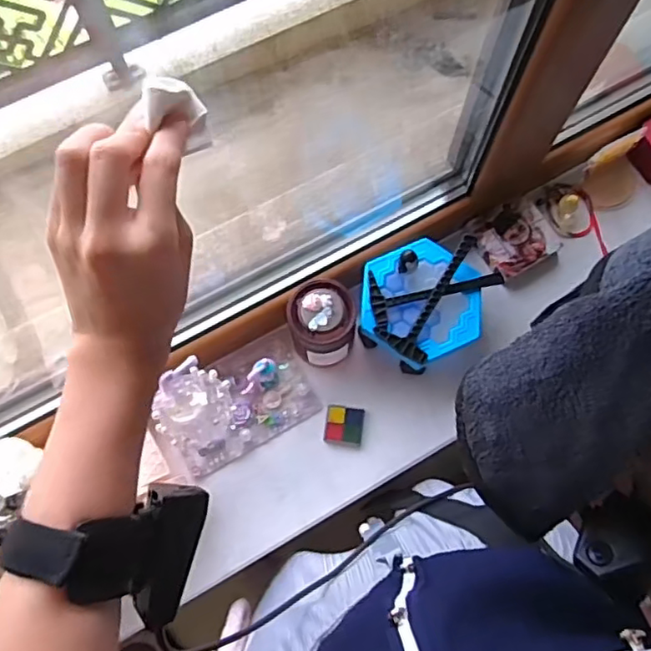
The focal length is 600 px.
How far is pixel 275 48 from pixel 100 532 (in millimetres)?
1418

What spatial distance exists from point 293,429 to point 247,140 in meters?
0.99

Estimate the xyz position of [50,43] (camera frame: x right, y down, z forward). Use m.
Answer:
(-0.559, -0.573, 1.248)

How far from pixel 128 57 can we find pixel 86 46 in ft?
0.29

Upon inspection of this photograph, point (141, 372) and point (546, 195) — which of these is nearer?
point (141, 372)

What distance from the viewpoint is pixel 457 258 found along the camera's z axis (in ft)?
1.96

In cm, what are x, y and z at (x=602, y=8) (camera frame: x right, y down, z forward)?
(19.8, -22.7, 42.2)

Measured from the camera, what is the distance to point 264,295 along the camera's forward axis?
61.7 centimetres

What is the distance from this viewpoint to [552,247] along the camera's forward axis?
0.66 metres

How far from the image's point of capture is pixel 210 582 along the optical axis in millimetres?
589

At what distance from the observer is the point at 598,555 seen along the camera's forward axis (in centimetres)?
27.3

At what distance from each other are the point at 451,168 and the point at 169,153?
44.9cm

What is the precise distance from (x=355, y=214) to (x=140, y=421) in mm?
388

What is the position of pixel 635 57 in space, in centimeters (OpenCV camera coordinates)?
(37.0, -32.0, 70.1)

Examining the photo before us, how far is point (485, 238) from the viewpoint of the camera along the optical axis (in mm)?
664

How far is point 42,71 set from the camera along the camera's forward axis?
1299 mm

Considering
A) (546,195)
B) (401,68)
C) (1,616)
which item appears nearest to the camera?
(1,616)

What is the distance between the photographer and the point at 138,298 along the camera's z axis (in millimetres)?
283

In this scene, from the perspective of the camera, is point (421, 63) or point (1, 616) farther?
point (421, 63)

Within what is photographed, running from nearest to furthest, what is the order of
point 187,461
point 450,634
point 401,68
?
point 450,634, point 187,461, point 401,68

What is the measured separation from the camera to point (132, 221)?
0.26 meters

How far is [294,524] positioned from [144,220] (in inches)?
16.56

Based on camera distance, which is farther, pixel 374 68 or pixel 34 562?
pixel 374 68
